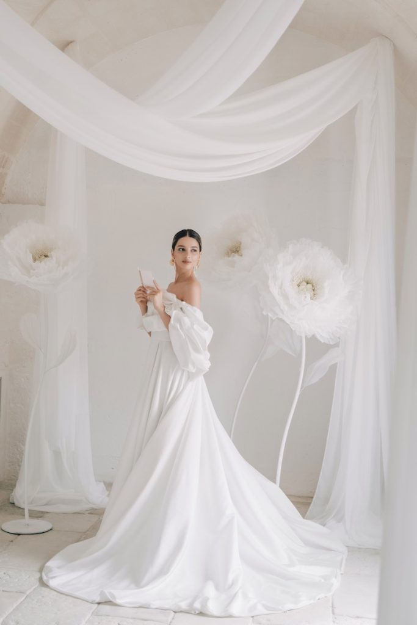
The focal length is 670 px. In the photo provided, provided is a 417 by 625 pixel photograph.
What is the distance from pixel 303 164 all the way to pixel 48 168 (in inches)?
77.4

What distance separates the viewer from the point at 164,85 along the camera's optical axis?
121 inches

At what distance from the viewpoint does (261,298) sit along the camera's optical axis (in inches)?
162

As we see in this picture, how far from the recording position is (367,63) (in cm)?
430

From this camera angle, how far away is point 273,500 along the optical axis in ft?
13.4

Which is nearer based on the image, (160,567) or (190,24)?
(160,567)

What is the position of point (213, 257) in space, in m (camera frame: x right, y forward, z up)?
(0.04, 4.67, 0.38)

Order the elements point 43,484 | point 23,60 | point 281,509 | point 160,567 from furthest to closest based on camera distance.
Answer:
point 43,484
point 281,509
point 160,567
point 23,60

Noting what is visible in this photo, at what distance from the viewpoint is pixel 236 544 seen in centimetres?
343

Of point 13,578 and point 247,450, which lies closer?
point 13,578

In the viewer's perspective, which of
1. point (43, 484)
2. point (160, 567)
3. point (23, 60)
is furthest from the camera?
point (43, 484)

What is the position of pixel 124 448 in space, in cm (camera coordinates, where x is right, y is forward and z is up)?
(-47, 377, -76)

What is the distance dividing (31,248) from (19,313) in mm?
1393

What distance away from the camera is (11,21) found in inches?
108

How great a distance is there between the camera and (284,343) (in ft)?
15.3

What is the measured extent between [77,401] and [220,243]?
5.14 ft

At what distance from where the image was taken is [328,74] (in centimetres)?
391

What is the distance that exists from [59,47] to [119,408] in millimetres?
2902

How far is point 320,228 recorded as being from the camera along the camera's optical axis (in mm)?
5277

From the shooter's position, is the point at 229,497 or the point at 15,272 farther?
the point at 15,272

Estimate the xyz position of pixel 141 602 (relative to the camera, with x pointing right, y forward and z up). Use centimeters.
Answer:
(-32, 321, -138)

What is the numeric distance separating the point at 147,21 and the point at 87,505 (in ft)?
12.1

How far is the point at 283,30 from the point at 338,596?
2.80 metres
